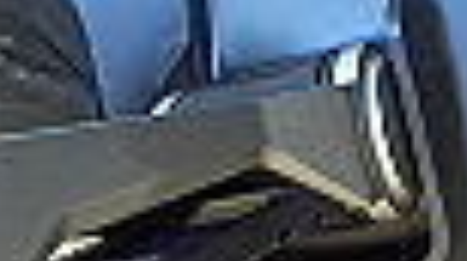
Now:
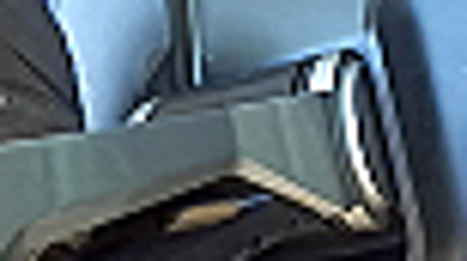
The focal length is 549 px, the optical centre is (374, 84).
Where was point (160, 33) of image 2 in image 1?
[179, 27]
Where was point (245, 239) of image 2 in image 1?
[271, 233]
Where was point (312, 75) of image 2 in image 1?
[336, 66]
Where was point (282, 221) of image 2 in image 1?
[306, 214]
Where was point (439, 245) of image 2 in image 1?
[464, 239]
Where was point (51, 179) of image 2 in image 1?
[99, 163]
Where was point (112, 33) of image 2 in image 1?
[130, 28]
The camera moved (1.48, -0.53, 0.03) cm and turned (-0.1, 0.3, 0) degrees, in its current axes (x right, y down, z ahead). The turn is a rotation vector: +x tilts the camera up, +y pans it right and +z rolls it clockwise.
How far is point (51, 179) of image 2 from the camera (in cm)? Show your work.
Match in image 1: (99, 163)
Lens distortion: small
With the camera's turn undone = (99, 163) rotated by (0.1, -0.3, 0) degrees = (95, 162)
Shift in x = 95 − 51 = 44 px
Pixels from centre = 95 − 374 = -279 px
Depth = (focal length × move right − pixels from centre × move ahead) ÷ shift = (549 × 1.48 − (-279) × 0.03) ÷ 44 = (812.52 − (-8.37)) ÷ 44 = 820.89 ÷ 44 = 18.7 cm
